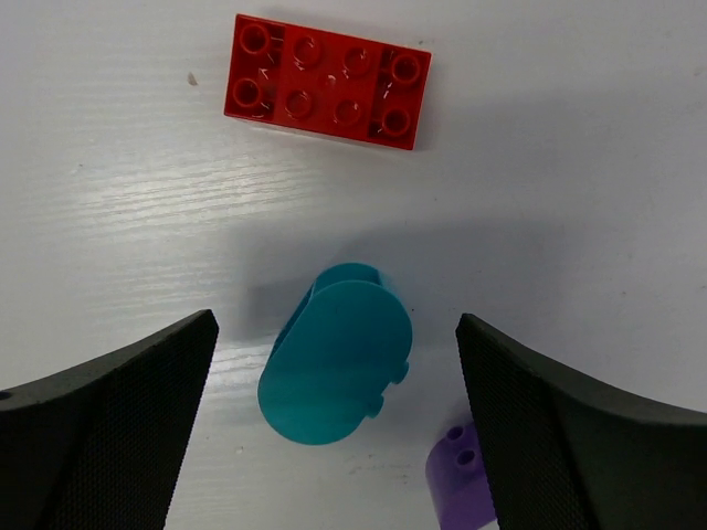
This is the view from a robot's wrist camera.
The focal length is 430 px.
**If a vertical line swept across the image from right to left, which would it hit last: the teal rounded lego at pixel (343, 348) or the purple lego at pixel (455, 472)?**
The teal rounded lego.

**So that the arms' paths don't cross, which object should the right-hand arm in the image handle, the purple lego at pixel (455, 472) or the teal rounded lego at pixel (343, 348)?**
The purple lego.

